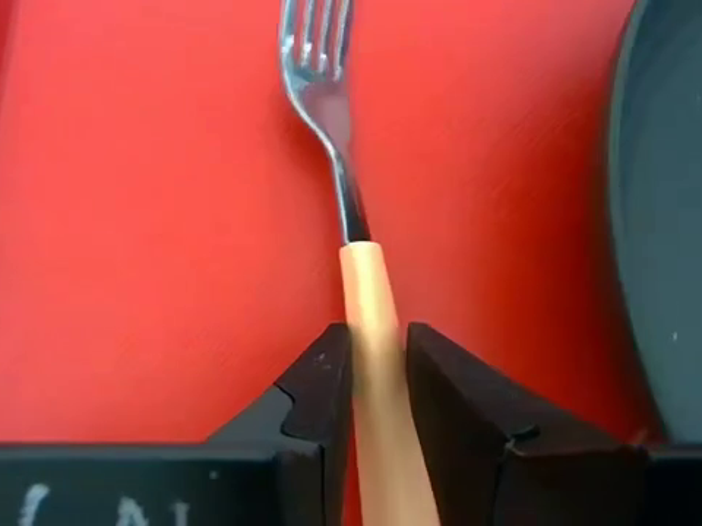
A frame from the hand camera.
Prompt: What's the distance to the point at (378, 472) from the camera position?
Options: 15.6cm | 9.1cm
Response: 9.1cm

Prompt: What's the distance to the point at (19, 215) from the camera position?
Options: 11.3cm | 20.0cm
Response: 11.3cm

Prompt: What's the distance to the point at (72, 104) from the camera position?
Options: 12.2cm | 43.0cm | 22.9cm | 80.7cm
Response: 12.2cm

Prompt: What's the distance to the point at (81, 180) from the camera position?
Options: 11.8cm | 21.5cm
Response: 11.8cm

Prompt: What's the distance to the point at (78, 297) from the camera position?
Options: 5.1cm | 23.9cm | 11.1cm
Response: 11.1cm

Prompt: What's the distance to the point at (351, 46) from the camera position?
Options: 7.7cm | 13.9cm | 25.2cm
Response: 13.9cm

